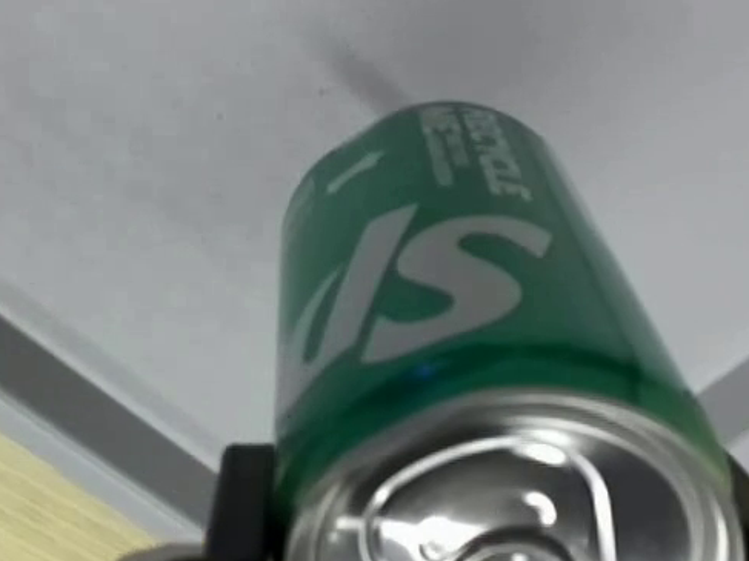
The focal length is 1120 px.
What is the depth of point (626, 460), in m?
0.130
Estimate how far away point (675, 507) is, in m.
0.132
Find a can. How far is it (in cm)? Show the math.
Location: (506, 503)
Endpoints: (285, 545), (653, 330)
Apparent size = sqrt((653 - 285)^2 + (545 - 330)^2) = 426 px
Physical size: about 5.5 cm
Distance from the camera = focal length * physical size / apparent size = 1120 * 5.5 / 426 = 14.5 cm
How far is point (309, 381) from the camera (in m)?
0.151
